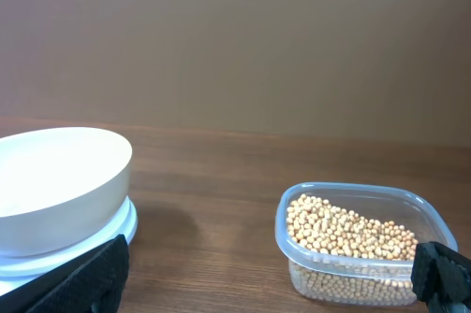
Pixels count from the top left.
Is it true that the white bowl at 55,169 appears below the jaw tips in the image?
No

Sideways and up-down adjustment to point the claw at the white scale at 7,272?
Left 232 mm and down 137 mm

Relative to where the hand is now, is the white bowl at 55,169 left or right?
Left

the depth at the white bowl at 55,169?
~361 mm

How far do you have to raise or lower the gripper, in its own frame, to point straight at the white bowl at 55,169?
Down 106 mm

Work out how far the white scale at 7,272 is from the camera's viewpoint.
~259 mm

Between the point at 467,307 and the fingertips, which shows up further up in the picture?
The fingertips

